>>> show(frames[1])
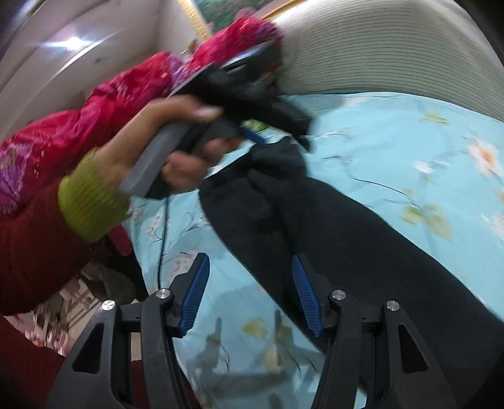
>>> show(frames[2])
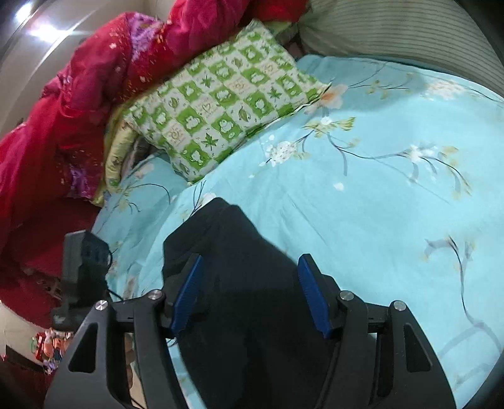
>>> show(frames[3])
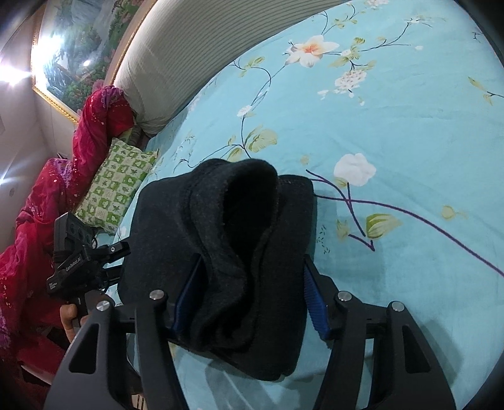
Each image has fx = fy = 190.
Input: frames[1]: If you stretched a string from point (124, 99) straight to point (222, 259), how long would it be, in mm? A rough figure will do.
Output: About 537mm.
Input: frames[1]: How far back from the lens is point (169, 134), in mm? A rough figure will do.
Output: About 142mm.
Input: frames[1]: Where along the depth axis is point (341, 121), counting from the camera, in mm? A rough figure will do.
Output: About 383mm.
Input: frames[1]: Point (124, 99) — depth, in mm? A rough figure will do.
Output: About 408mm.
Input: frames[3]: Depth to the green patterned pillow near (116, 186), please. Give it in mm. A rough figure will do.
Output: About 525mm.
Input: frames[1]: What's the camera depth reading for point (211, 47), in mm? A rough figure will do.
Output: About 476mm.
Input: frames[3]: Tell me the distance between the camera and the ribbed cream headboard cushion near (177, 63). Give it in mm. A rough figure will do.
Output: About 410mm.
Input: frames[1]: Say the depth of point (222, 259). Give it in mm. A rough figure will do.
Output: About 227mm.
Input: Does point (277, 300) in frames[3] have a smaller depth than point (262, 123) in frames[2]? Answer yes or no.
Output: Yes.
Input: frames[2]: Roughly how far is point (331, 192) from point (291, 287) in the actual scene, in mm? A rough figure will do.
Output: About 104mm.
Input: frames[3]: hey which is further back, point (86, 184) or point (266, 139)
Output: Point (86, 184).
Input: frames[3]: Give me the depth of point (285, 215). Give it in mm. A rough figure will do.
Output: About 114mm.
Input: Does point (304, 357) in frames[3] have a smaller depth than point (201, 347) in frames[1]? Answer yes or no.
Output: Yes.
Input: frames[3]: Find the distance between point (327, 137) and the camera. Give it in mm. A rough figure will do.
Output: About 142mm.
